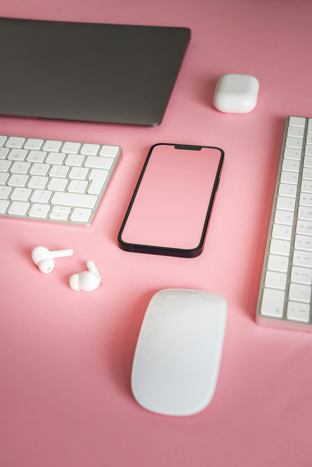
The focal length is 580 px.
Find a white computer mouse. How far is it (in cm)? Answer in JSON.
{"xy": [178, 351], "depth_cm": 40.5}
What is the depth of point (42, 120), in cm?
61.1
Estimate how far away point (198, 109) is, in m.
0.612
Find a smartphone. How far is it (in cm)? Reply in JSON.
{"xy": [173, 201], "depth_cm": 50.4}
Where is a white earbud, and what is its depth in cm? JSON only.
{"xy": [47, 257], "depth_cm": 48.1}
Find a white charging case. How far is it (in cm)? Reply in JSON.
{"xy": [236, 94], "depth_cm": 58.7}
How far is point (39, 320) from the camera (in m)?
0.457
